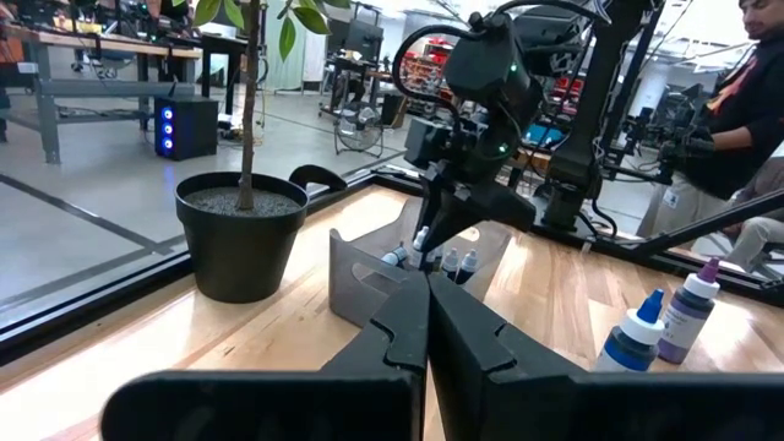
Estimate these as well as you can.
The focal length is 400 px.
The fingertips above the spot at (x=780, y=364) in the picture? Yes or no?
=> Yes
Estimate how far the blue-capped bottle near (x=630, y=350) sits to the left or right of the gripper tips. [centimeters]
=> 17.1 to the right
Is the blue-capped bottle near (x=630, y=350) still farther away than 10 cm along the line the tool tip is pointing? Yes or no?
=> Yes
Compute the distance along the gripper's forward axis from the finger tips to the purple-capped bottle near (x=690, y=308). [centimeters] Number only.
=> 25.8
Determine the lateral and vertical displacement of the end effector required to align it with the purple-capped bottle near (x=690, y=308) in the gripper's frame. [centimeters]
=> 29.5 to the right, 16.4 down
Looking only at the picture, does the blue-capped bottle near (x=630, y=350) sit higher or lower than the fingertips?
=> Lower
